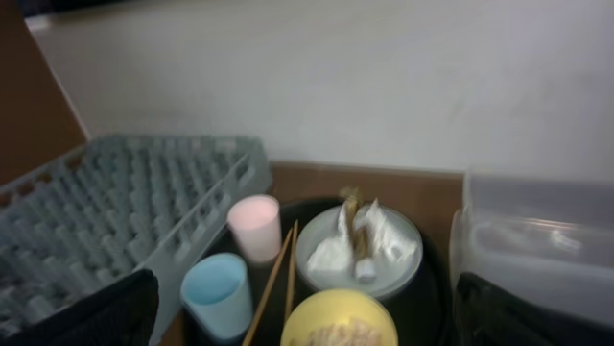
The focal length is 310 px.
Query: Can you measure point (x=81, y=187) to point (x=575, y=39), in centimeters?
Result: Roughly 99.3 cm in a straight line.
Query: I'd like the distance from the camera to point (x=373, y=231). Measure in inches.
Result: I'd say 17.7 in.
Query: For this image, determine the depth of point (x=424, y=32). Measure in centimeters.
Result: Looks like 52.6 cm.
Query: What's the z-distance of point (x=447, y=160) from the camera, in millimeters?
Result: Point (x=447, y=160) sits about 631 mm away.
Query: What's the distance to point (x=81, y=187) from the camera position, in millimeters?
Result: It's about 724 mm away.
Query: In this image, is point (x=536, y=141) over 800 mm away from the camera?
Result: no
